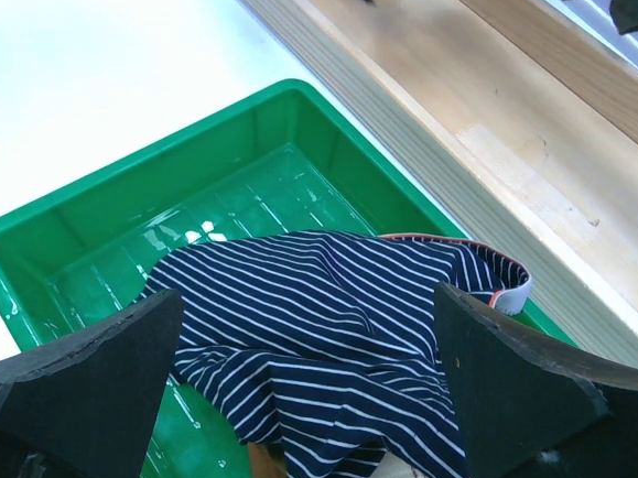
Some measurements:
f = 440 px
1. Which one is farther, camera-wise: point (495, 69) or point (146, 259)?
Point (495, 69)
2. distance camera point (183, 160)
30.6cm
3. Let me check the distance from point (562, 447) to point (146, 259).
29.4cm
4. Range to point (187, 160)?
31.0cm
